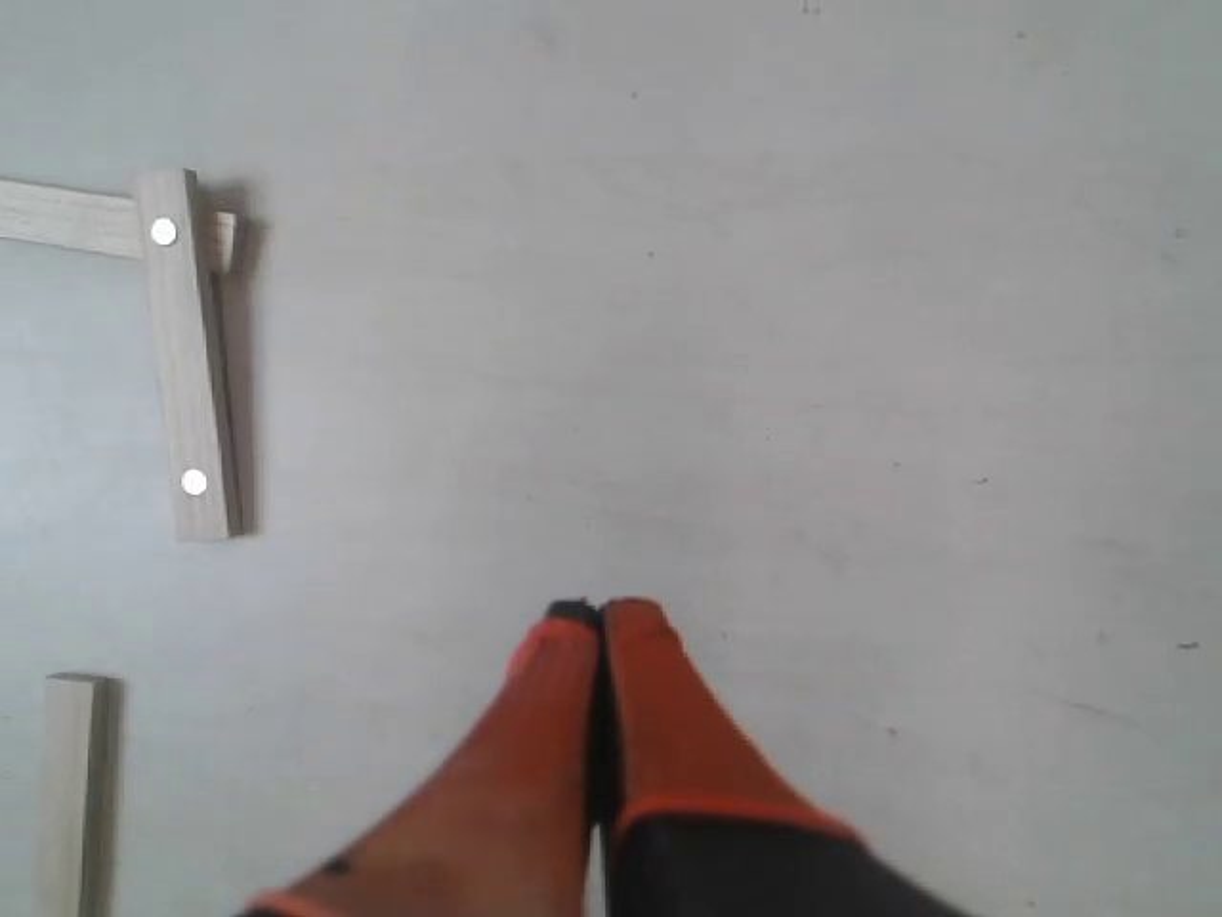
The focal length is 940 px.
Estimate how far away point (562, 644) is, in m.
0.101
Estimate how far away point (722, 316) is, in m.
0.261
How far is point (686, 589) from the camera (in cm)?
26.2
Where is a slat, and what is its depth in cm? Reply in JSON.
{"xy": [193, 392], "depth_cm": 28.1}
